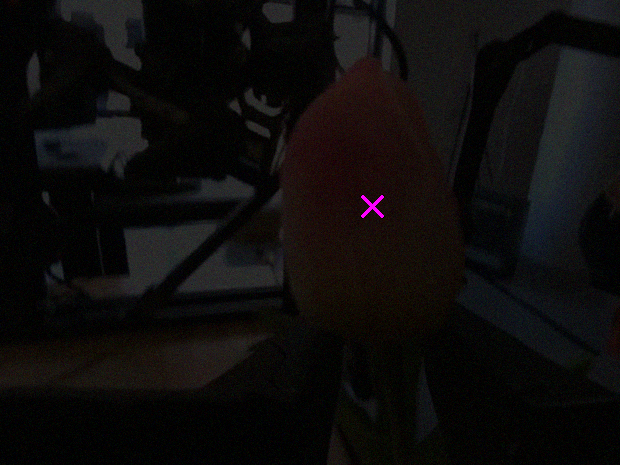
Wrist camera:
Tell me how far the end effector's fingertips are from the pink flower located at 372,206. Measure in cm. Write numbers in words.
four centimetres

